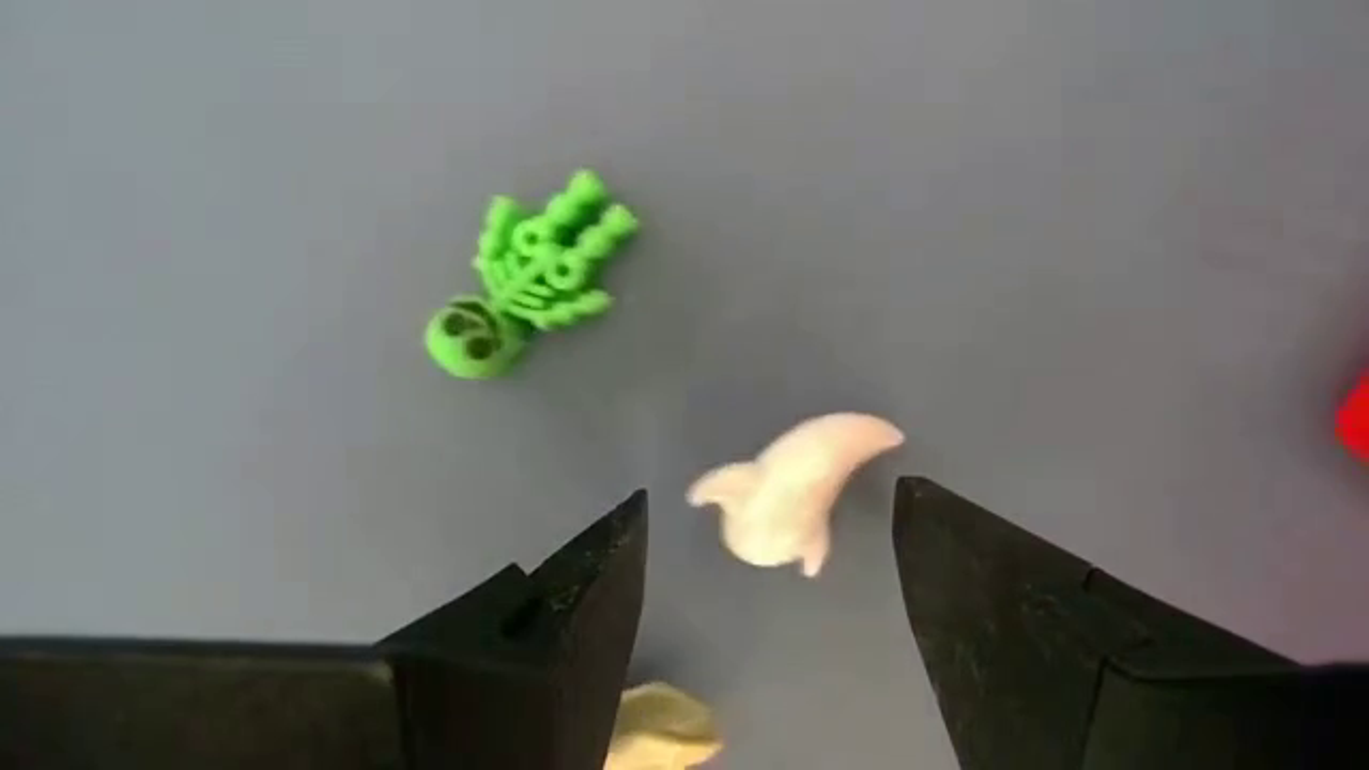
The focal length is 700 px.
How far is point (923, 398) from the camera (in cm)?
11.1
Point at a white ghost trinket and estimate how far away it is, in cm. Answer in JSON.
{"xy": [777, 490], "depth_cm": 10.2}
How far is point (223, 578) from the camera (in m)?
0.113
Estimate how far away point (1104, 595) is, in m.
0.067
